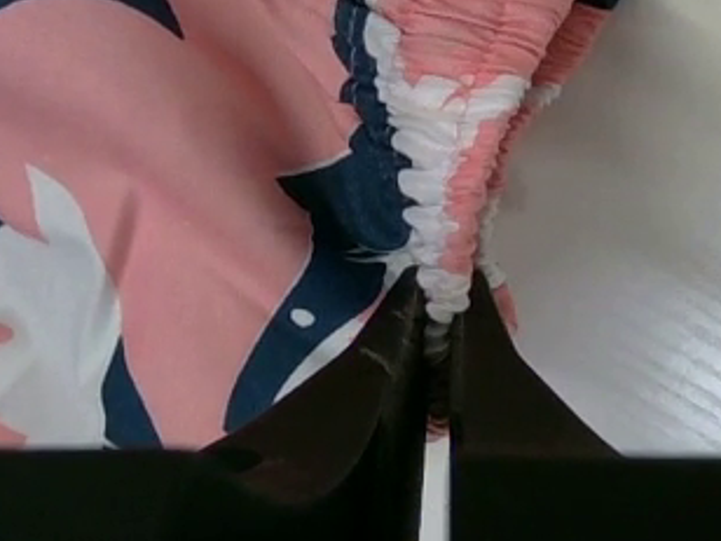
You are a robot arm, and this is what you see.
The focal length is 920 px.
what depth is point (235,223) at
Point (235,223) has a depth from the camera of 14.9 cm.
i need the depth for point (225,296)
The distance from the camera to point (225,296) is 15.4 cm.
Is point (87,336) more than 30 cm from where the picture was taken? Write 1 for yes and 0 for no.
0
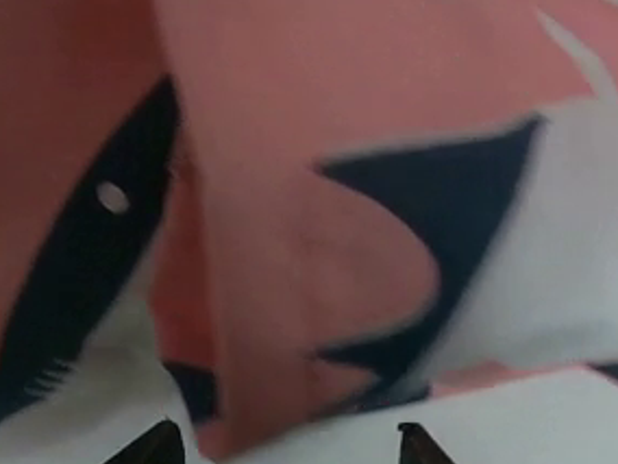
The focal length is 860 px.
what depth is point (423,441) at
Point (423,441) has a depth from the camera of 13.3 cm.
i need the depth for point (236,177)
The distance from the camera to point (236,177) is 10.5 cm.
Is point (325,175) more than 5 cm from where the picture was taken? Write 1 for yes and 0 for no.
1
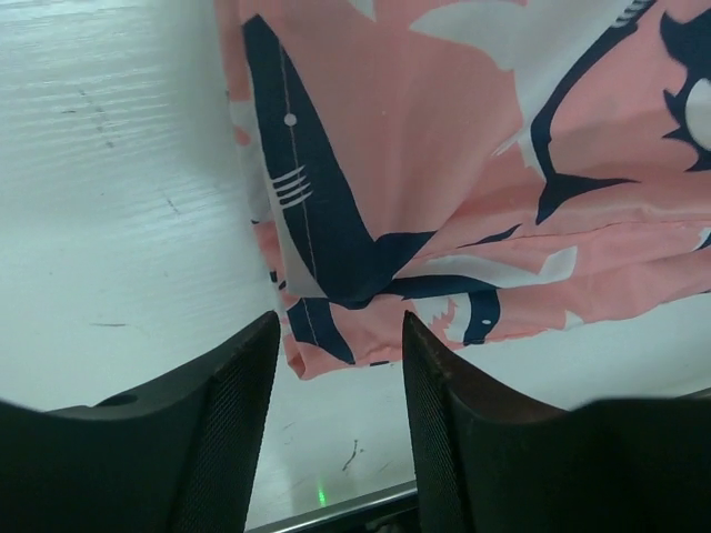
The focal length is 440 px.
what depth is point (322,67) at
Point (322,67) has a depth from the camera of 13.6 cm.
i need the depth for point (146,317)
The distance from the camera to point (146,317) is 19.1 cm.
Is point (184,133) more than 10 cm from where the picture was taken? Write 1 for yes and 0 for no.
1
